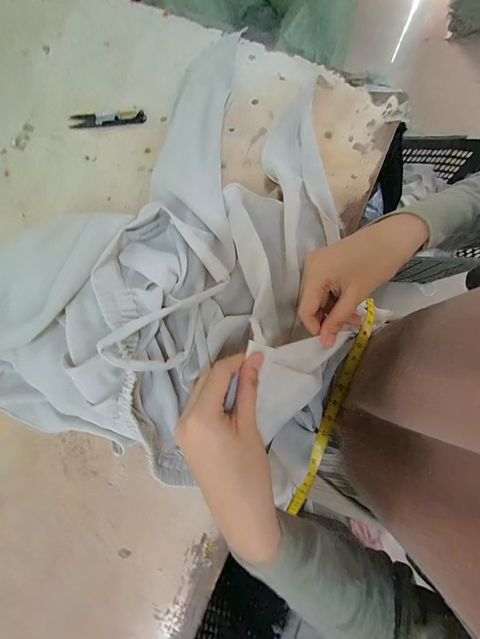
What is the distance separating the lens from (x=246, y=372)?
21.2cm

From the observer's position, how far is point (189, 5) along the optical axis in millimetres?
607

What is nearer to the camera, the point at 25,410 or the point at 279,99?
the point at 25,410

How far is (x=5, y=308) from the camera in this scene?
27.3cm

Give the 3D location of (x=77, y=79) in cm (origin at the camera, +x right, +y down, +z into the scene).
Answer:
(-22.6, -33.5, 36.8)

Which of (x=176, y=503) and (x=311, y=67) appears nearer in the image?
(x=176, y=503)

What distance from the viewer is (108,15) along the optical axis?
38.7cm

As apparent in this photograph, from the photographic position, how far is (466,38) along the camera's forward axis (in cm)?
131.4

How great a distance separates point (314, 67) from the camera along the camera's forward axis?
0.367m

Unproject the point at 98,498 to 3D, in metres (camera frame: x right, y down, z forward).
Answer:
(-0.148, 0.188, 0.277)

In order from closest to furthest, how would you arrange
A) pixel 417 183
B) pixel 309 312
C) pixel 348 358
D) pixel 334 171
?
pixel 309 312
pixel 334 171
pixel 348 358
pixel 417 183

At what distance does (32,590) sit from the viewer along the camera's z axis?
0.851 ft

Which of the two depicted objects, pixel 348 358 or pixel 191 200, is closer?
pixel 191 200

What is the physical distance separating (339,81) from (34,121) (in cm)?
42.5

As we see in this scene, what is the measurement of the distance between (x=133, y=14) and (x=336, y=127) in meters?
0.342

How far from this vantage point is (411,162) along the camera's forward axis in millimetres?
902

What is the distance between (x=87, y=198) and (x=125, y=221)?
8.4 centimetres

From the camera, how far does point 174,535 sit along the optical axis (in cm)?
27.2

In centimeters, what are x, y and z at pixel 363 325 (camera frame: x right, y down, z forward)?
(20.6, 1.1, 44.3)

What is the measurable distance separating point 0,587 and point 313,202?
52.9cm

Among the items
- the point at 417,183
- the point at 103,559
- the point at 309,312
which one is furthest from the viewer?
the point at 417,183

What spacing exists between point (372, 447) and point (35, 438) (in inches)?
16.89

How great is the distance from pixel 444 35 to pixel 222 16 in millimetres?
1381
